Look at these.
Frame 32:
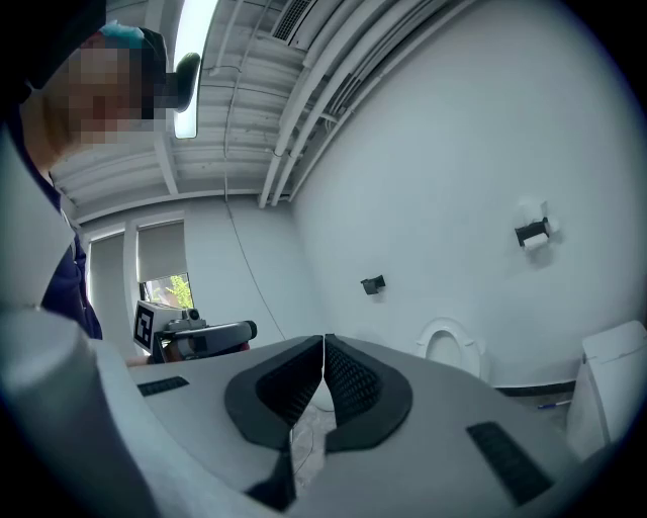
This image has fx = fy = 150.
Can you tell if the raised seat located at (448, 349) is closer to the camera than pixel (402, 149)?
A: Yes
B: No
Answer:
A
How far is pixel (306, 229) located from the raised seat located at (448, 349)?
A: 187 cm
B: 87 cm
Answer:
A
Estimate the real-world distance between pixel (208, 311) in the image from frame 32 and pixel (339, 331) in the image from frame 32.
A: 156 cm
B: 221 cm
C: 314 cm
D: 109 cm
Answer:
A
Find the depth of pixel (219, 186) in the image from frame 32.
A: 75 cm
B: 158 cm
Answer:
B
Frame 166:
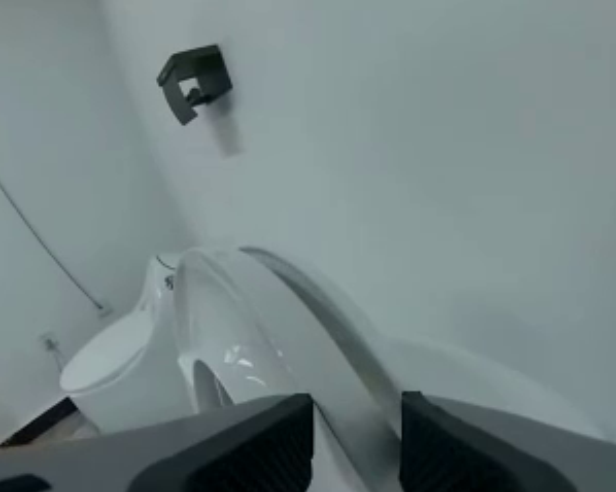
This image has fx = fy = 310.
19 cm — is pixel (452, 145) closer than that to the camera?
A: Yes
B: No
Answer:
B
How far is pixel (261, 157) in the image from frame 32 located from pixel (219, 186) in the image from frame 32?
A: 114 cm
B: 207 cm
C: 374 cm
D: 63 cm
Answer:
D
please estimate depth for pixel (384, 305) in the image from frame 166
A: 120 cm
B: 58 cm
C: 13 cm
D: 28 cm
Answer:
B
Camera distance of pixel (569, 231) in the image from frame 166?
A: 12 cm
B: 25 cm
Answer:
B
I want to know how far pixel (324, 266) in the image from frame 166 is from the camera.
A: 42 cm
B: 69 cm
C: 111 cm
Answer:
B
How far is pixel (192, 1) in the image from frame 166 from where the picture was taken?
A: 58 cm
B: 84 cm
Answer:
A
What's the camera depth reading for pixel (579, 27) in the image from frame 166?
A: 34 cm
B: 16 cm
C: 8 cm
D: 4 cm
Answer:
B
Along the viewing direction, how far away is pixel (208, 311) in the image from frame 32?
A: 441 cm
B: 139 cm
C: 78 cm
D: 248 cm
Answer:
B
